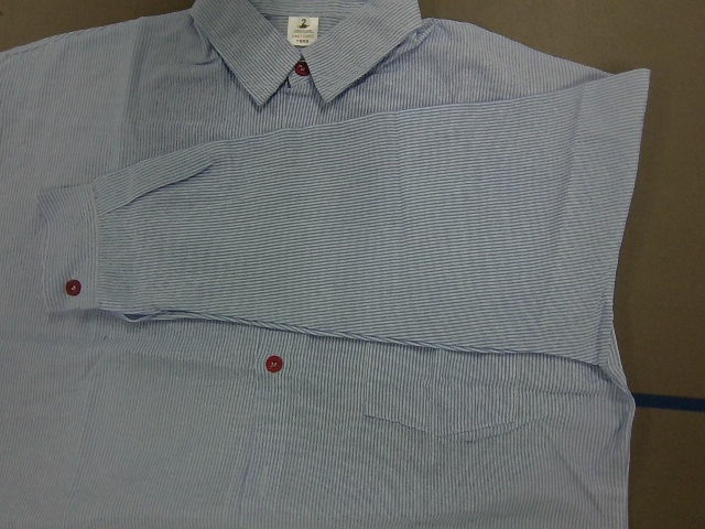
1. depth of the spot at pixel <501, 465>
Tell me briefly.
The depth is 0.375 m.
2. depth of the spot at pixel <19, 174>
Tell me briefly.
The depth is 0.427 m.
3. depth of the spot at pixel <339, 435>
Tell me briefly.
The depth is 0.386 m.
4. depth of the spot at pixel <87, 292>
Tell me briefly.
The depth is 0.409 m.
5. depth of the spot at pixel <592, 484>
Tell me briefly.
The depth is 0.370 m.
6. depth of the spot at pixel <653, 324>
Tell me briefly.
The depth is 0.383 m.
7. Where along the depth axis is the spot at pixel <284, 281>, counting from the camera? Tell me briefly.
Estimated at 0.401 m.
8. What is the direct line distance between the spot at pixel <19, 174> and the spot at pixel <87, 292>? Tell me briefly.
roughly 0.121 m
